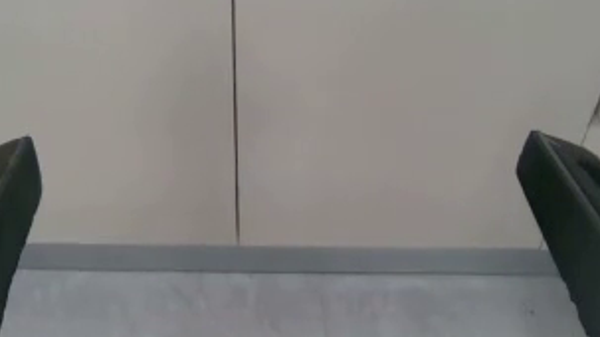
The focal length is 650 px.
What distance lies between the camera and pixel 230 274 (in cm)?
98.7

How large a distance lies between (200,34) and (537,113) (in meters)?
0.410

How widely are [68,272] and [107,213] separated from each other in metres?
0.179

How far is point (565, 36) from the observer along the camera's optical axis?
73.4 centimetres

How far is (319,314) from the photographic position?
954 millimetres

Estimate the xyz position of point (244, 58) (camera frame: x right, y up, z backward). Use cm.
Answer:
(-6.3, 12.2, -71.9)

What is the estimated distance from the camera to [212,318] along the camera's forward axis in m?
0.932

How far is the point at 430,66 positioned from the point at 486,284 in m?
0.423

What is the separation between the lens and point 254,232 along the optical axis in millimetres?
898

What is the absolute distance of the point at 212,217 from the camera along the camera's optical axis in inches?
34.44

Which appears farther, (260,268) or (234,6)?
(260,268)

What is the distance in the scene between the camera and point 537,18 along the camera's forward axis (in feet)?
2.350

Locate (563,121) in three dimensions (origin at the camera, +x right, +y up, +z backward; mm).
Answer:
(315, 56, -808)

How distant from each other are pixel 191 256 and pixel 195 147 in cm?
23.9

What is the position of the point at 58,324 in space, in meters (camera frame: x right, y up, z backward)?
(-0.352, -0.227, -0.903)

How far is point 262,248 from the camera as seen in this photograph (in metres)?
0.921

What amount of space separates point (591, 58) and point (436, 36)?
0.182m

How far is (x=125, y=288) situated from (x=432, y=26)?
22.77 inches

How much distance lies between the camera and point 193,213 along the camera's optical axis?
866 millimetres

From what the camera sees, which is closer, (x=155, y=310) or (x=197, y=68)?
(x=197, y=68)
